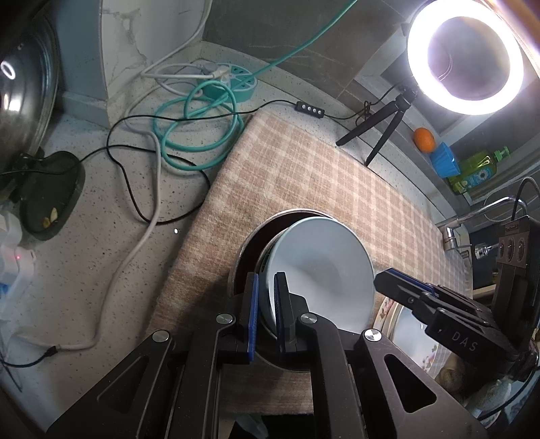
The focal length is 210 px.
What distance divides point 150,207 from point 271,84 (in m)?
0.383

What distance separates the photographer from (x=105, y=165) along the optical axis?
218mm

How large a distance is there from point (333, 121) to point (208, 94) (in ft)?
0.980

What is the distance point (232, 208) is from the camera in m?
0.235

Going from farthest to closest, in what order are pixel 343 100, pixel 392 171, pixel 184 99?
1. pixel 392 171
2. pixel 343 100
3. pixel 184 99

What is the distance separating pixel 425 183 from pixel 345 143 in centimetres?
33.9

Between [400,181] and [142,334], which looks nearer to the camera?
[142,334]

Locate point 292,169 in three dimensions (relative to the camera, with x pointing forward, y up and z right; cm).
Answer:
(29.0, 7.8, 3.7)

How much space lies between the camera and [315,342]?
65 millimetres

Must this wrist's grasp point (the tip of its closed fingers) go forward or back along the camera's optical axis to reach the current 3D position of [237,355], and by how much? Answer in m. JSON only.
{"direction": "back", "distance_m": 0.066}

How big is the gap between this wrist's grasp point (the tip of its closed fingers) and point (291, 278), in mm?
36

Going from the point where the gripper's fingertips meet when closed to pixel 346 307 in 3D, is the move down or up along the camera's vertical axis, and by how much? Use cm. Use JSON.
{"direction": "down", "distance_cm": 3.8}

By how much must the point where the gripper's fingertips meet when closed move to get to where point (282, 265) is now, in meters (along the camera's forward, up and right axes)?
(0.026, 0.003, 0.013)

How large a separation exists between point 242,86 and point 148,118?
180 mm

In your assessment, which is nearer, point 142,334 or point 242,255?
point 242,255

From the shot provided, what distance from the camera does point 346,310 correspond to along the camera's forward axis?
0.161 metres

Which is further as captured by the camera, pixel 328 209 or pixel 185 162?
pixel 328 209

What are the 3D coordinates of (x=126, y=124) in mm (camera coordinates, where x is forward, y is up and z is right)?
(240, 155, -217)

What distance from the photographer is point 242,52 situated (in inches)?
13.73

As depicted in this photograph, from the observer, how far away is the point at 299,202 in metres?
0.274

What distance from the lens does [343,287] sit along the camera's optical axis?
0.168m

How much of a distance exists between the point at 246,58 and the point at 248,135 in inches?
10.33

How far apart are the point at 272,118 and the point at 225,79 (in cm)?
11.4

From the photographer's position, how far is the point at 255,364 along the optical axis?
0.623 ft

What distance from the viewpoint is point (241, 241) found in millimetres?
230

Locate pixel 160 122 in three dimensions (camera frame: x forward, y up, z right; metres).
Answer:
(0.270, 0.161, -0.167)

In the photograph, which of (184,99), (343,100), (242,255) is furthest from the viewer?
(343,100)
